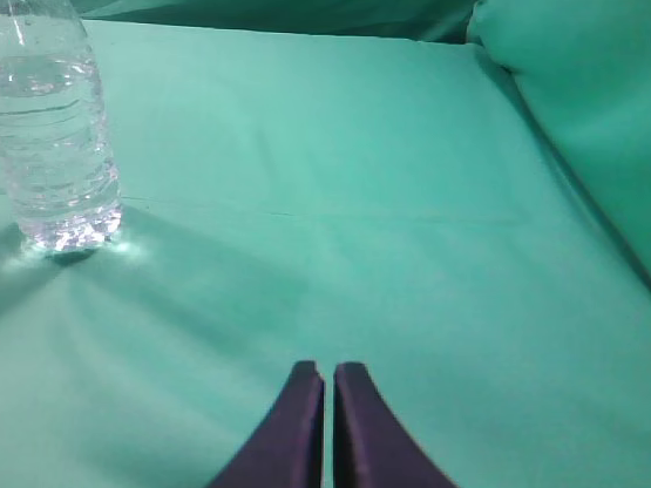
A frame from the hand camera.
The additional distance from the camera to pixel column 190, row 31, beyond pixel column 185, row 291, is 0.316 m.
The depth at pixel column 487, row 438 is 0.260 m.
The distance between the camera and pixel column 198, row 203 comes out to 0.389 m.
In camera coordinates, pixel column 432, row 219 has a depth of 0.384 m.
Out of pixel column 202, row 42 and pixel column 299, row 325, the one further from the camera is pixel column 202, row 42.
The distance from pixel column 299, row 325 to pixel column 487, row 438 is 0.107 m.
